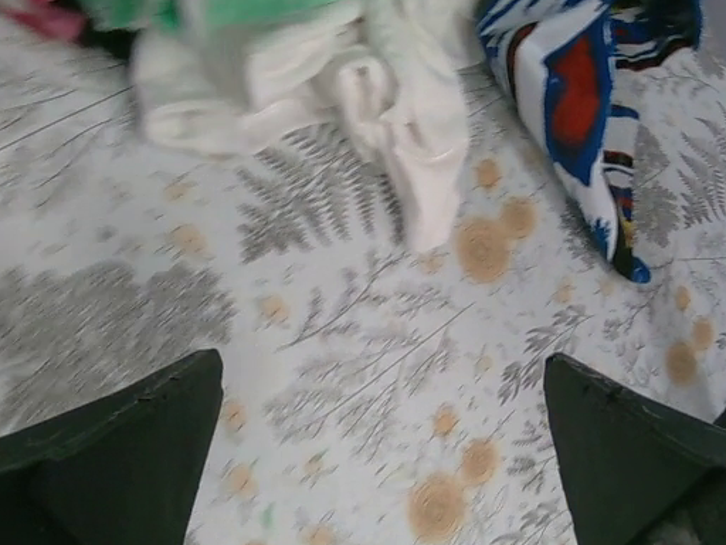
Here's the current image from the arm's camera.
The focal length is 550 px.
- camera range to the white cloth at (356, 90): 0.305 metres.
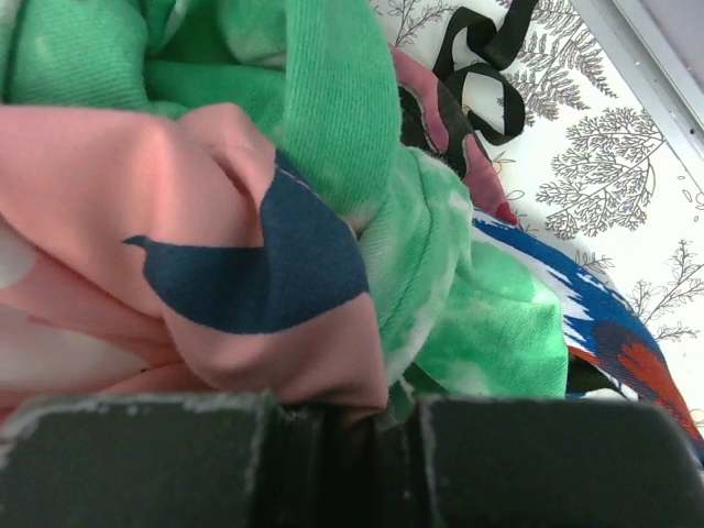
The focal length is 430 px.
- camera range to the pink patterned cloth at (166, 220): 0.066 metres.
